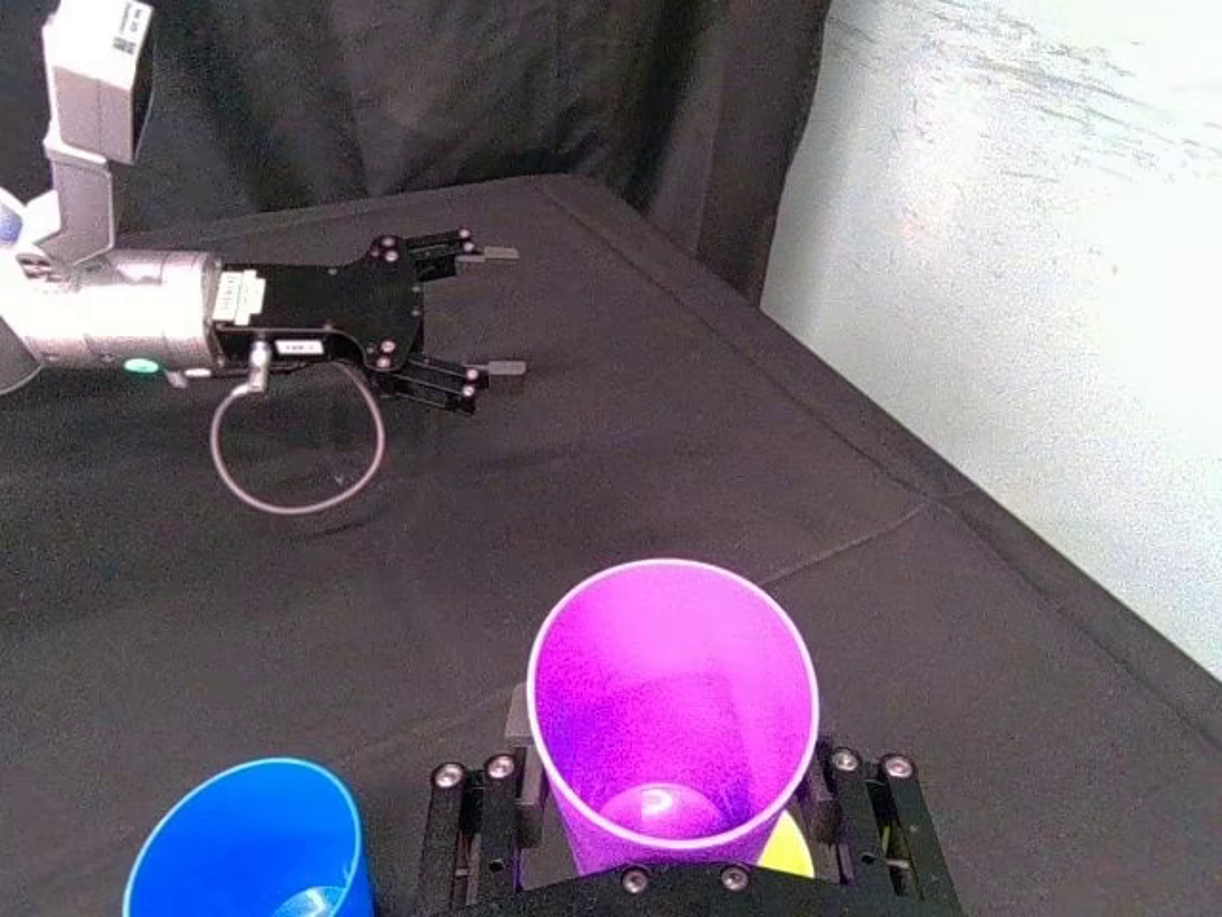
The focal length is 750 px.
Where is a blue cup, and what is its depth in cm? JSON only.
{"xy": [260, 841], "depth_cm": 25.7}
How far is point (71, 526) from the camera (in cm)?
41.7
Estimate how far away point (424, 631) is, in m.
0.377
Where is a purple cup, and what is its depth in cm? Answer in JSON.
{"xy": [673, 692], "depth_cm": 18.8}
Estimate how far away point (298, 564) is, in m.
0.405
